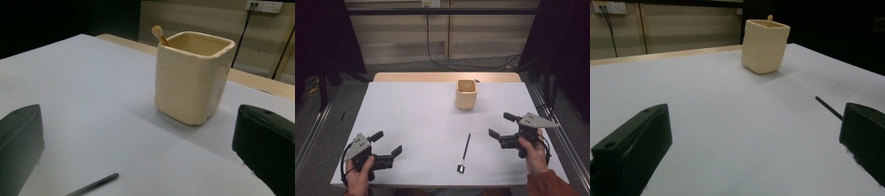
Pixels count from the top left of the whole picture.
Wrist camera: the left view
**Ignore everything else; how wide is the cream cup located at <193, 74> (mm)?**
97

